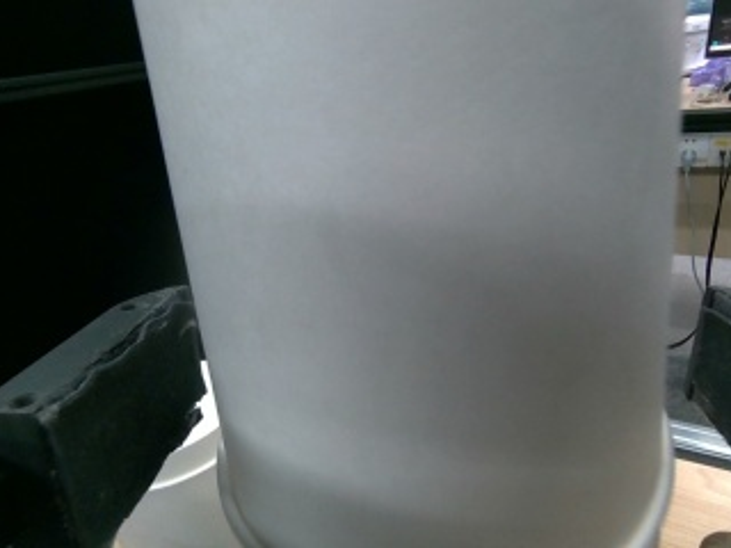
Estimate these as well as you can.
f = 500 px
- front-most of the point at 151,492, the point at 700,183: The point at 151,492
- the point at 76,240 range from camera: 1077mm
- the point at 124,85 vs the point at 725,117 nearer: The point at 725,117
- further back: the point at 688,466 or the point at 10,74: The point at 10,74
